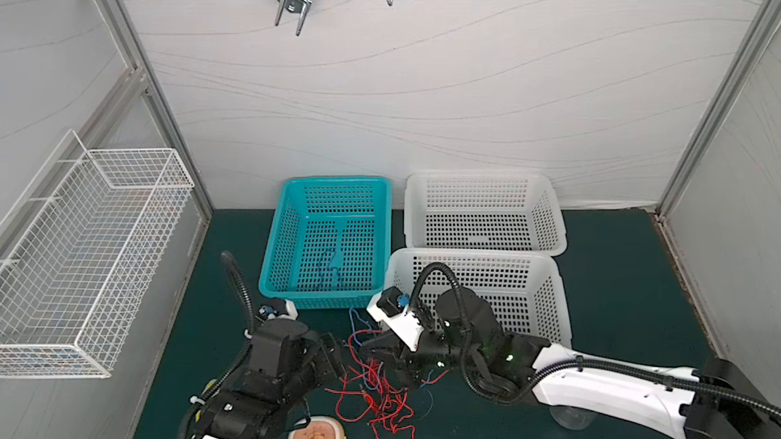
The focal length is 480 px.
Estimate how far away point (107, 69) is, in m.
0.871
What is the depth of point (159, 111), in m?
1.018
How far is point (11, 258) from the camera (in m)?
0.621
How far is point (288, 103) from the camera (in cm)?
105.7
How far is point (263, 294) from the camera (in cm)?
96.3
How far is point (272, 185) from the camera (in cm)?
118.9
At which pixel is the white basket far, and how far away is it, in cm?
(512, 212), 123.3 cm
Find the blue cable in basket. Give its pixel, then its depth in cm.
(345, 261), 113.4 cm
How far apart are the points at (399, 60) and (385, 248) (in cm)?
37.9
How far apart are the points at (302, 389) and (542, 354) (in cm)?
32.1
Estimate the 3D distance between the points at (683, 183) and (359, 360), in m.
0.907
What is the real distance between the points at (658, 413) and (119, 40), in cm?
106.8
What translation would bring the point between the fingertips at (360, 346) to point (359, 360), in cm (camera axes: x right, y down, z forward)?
-1.1, 3.7, 7.0
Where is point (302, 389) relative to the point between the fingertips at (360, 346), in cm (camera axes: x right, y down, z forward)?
-6.5, 3.8, -10.3
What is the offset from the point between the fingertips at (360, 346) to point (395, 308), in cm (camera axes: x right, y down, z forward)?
6.0, -7.1, -9.8
